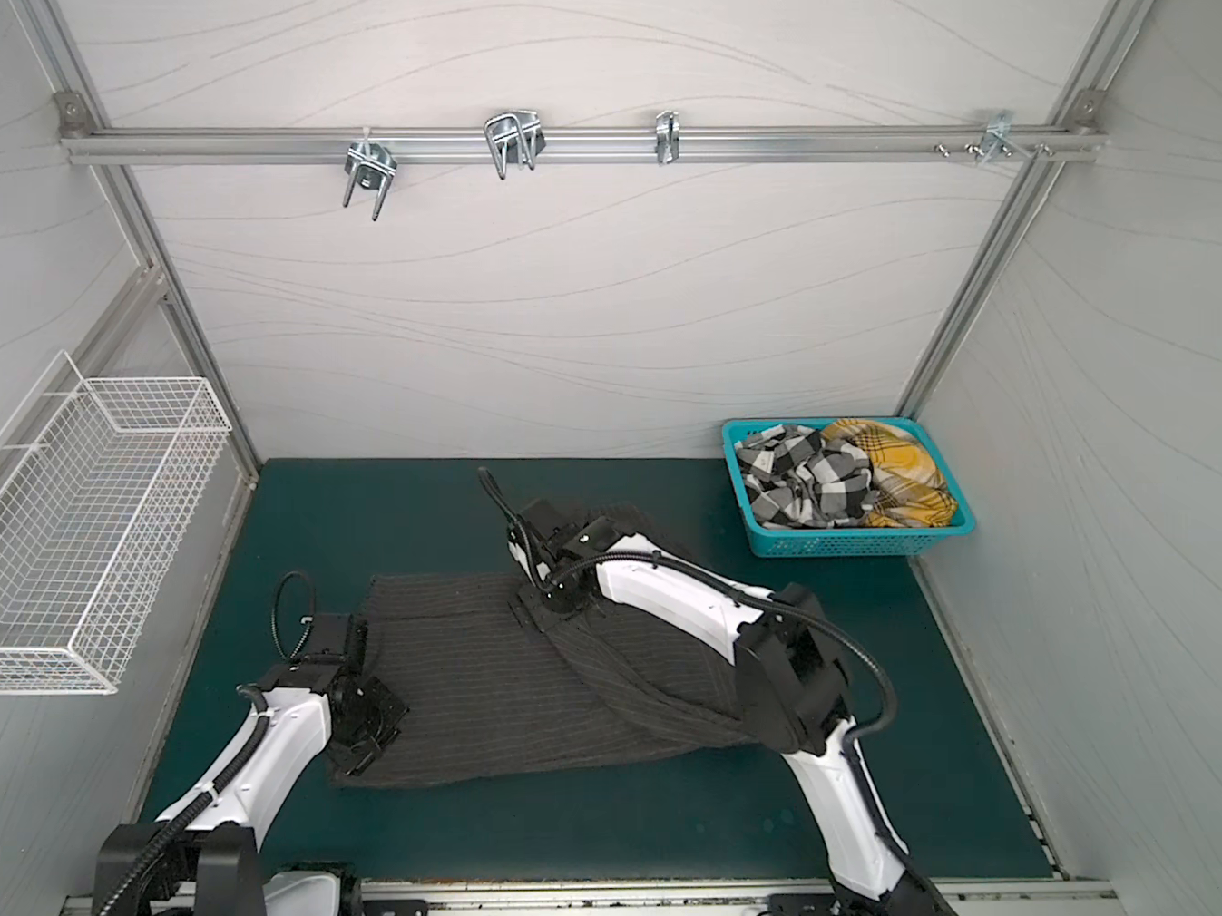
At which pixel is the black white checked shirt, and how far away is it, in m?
(796, 476), 1.119 m
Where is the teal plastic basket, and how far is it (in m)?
(769, 542), 1.065 m
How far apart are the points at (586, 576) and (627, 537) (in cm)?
6.1
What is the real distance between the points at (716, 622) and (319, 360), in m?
0.81
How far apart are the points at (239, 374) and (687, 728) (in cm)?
90.9
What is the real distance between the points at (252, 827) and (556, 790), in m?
0.49
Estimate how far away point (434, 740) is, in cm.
90.2
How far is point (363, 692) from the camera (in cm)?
80.6
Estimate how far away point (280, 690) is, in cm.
60.7
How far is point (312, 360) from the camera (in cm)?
110.2
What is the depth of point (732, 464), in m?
1.11
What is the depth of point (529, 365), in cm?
111.6
